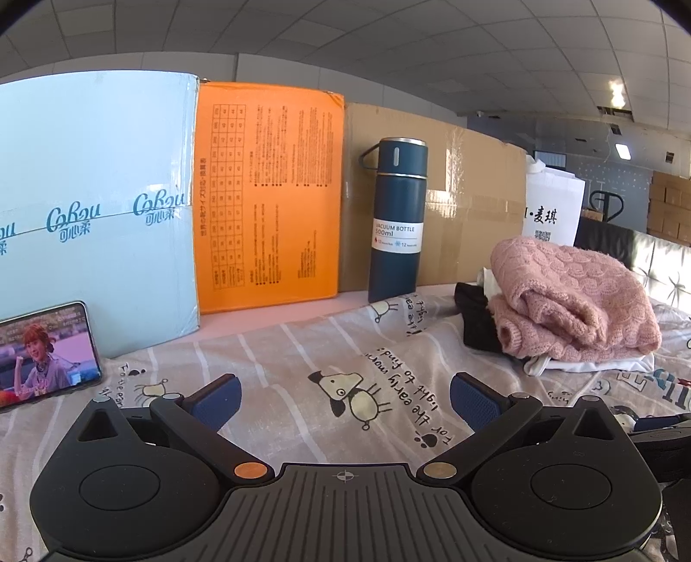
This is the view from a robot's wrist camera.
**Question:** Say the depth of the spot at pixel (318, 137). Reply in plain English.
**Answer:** Estimated at 14.7in.

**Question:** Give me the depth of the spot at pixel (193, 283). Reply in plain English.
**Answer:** Its depth is about 12.2in.

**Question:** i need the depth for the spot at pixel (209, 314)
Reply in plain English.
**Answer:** I'd estimate 14.8in.

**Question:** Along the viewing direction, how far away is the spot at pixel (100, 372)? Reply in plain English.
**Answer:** Approximately 8.5in.

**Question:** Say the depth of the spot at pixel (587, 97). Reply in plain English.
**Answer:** 104.2in, roughly.

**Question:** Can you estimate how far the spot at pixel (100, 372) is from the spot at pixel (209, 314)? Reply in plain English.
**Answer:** Estimated: 6.8in.

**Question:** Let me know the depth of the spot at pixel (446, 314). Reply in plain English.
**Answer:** Around 15.5in.

